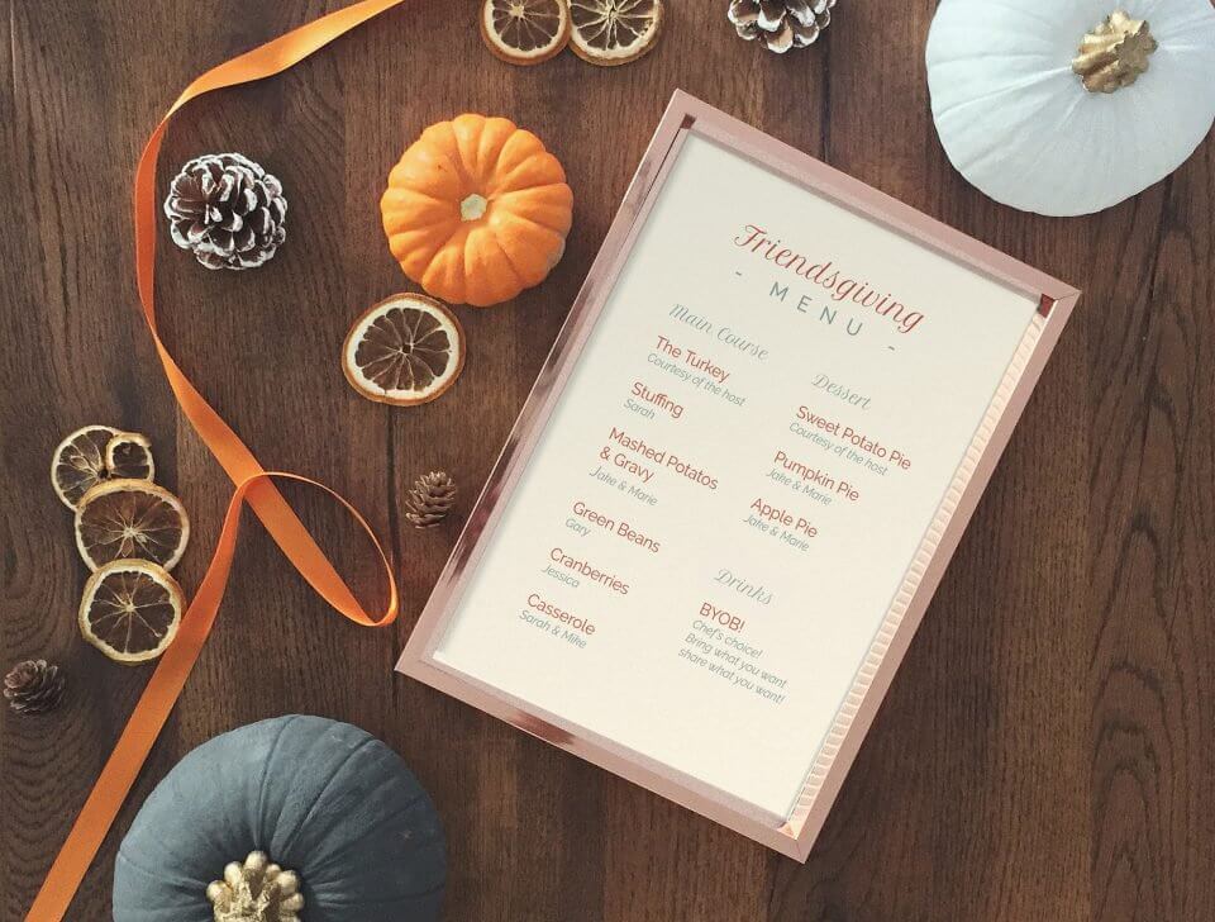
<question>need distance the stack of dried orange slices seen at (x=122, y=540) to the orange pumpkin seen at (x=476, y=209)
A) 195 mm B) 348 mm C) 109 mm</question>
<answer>A</answer>
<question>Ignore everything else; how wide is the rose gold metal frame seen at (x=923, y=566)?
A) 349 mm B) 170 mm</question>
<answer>B</answer>
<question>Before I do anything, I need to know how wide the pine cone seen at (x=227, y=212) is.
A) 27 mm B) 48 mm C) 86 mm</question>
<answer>B</answer>
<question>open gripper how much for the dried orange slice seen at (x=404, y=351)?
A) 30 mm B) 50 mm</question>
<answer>B</answer>
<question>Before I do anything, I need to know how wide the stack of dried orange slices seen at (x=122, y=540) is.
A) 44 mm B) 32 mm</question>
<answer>A</answer>
